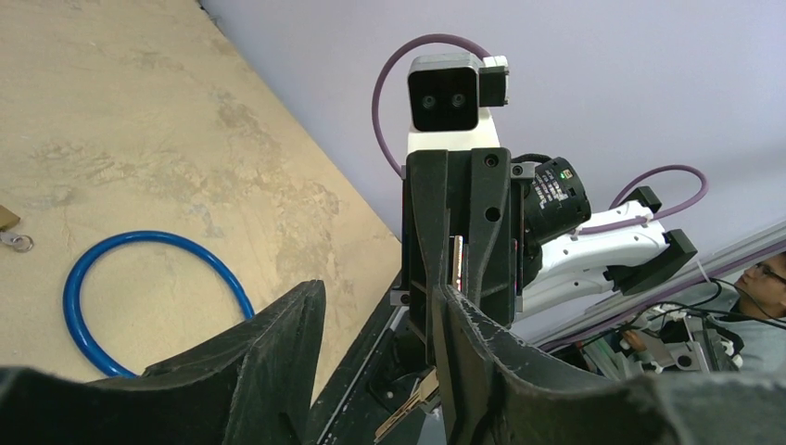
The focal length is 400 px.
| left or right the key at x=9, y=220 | left |
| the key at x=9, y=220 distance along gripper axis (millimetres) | 162 |
